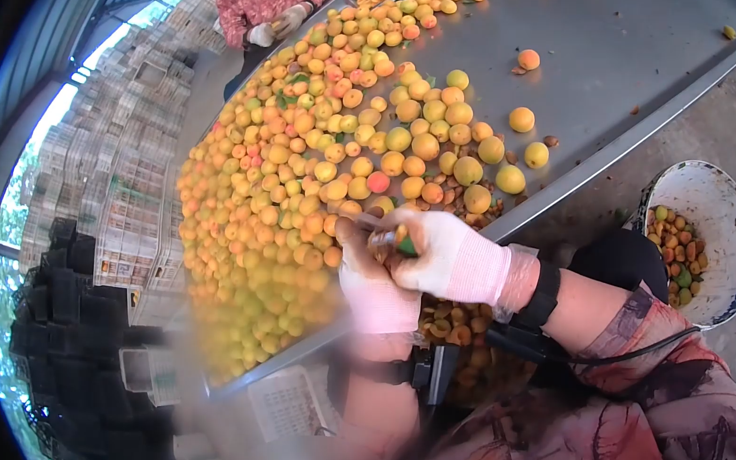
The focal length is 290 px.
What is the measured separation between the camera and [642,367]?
14.5 cm

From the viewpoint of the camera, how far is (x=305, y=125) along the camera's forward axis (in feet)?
2.057

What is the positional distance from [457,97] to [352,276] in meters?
0.379

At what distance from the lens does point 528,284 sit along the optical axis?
0.217m

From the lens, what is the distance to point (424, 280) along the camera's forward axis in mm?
250

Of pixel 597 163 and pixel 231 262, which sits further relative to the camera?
pixel 231 262

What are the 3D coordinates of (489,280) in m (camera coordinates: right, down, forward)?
(0.103, 0.043, 0.230)

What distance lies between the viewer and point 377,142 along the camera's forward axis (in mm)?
530

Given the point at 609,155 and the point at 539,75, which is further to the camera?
the point at 539,75

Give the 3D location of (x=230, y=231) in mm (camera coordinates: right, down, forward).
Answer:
(-358, 0, 693)

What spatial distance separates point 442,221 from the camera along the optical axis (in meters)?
0.248

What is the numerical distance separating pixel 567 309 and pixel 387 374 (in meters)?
0.179

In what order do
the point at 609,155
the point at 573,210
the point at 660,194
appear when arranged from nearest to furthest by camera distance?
the point at 609,155, the point at 660,194, the point at 573,210

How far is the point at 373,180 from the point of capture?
51.6cm

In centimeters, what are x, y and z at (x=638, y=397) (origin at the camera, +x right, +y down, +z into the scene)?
(23.9, 15.3, 14.1)

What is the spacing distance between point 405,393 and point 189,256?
808 mm

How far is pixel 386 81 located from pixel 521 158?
0.372 m

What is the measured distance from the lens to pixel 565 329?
0.201m

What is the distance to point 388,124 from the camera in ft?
1.890

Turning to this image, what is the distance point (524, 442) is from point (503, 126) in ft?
1.535

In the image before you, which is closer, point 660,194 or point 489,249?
point 489,249

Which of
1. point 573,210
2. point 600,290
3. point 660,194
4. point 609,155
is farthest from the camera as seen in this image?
point 573,210

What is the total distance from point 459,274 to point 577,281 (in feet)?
0.370
